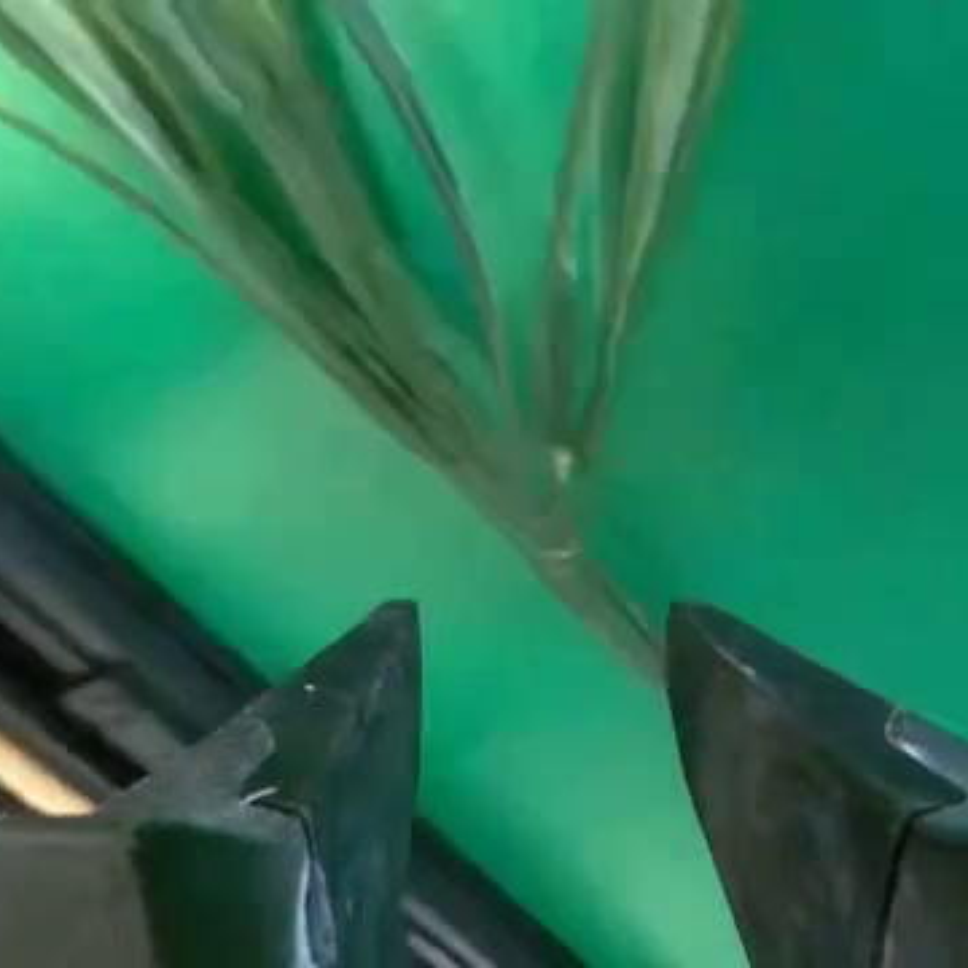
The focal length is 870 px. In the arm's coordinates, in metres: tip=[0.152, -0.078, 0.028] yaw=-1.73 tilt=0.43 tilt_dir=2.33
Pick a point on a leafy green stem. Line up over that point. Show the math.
Leafy green stem: at (522, 458)
Spot straight below the gripper: (590, 469)
Gap right in the image ≈ -0.011 m
Gap up in the image ≈ 0.000 m
Image right, in the arm's axes = (cos(yaw), sin(yaw)) = (cos(-1.73), sin(-1.73)) = (-0.159, -0.987)
Image up, in the arm's axes = (-sin(yaw), cos(yaw)) = (0.987, -0.159)
Move = gap right × image right + gap up × image up = -0.011 × (-0.159, -0.987) + 0.000 × (0.987, -0.159) = (0.002, 0.011) m
New position = tip + move = (0.152, -0.078) + (0.002, 0.011) = (0.154, -0.067) m
Length of the move = √(0.002² + 0.011²) = 0.011 m
Lined up to begin with (within 0.02 m)? 0.011 < 0.02, so yes
